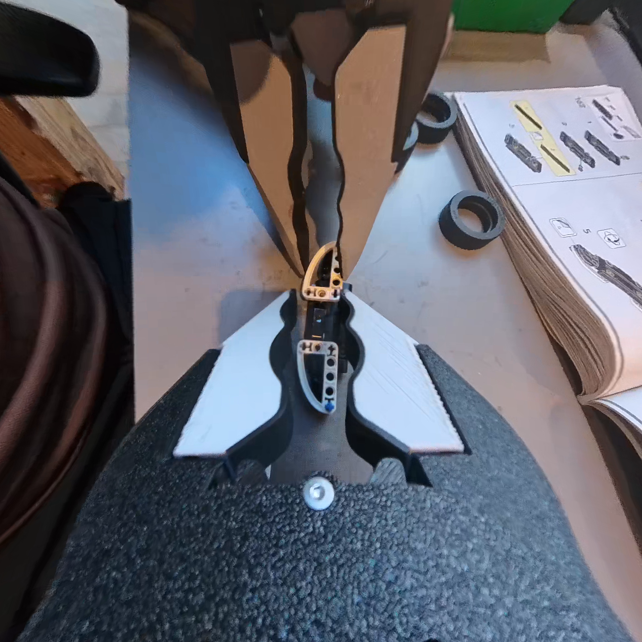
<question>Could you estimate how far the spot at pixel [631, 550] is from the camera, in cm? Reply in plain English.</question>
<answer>The camera sees the spot at pixel [631, 550] at a depth of 15.7 centimeters.</answer>
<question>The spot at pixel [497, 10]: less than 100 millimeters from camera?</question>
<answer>no</answer>
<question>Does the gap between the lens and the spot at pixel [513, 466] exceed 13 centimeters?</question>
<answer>no</answer>
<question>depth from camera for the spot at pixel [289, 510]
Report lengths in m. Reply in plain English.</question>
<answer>The spot at pixel [289, 510] lies at roughly 0.049 meters from the camera.</answer>
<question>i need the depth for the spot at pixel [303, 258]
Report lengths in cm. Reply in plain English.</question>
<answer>The spot at pixel [303, 258] is at a depth of 15.7 centimeters.</answer>
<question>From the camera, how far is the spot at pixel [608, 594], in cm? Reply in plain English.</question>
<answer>The distance between the lens and the spot at pixel [608, 594] is 14.9 centimeters.</answer>
